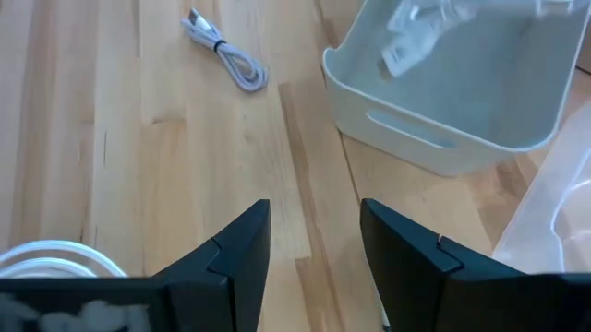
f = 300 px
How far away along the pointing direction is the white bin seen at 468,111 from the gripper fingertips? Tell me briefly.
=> 15.7 cm or so.
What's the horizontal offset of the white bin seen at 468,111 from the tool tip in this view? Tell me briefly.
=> 13.6 cm right to line up with the white bin seen at 468,111.
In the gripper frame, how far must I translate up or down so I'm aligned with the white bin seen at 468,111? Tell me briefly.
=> The white bin seen at 468,111 is 0.9 cm up.
